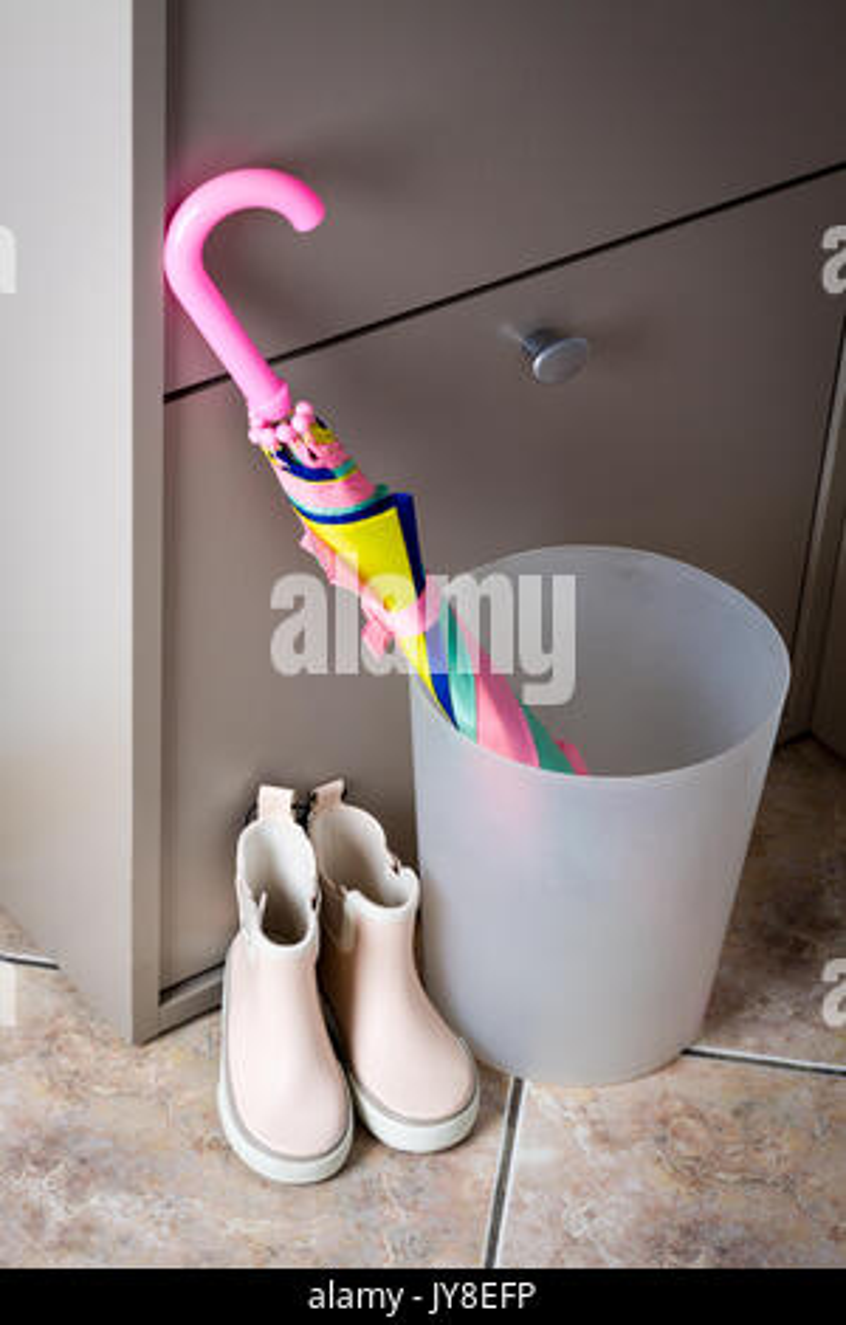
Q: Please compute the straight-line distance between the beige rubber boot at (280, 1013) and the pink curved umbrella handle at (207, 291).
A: 0.46 meters
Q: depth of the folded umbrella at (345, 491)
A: 1.54 meters
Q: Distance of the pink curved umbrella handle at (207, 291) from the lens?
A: 1.47 meters
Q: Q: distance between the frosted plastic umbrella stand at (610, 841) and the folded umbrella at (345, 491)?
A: 0.27 meters
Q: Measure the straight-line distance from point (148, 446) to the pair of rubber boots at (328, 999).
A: 0.42 meters
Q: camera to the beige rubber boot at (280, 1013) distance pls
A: 1.65 meters
